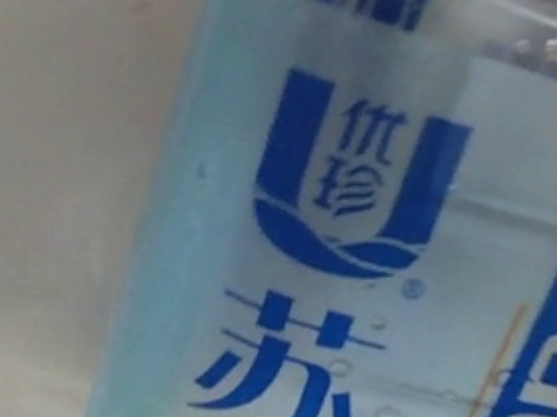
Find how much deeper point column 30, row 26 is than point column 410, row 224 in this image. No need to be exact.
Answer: 43 mm
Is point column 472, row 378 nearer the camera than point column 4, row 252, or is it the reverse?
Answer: point column 472, row 378
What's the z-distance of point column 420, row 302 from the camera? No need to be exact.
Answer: 62 mm
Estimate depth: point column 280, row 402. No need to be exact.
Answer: 67 mm
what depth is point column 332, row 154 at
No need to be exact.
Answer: 59 mm
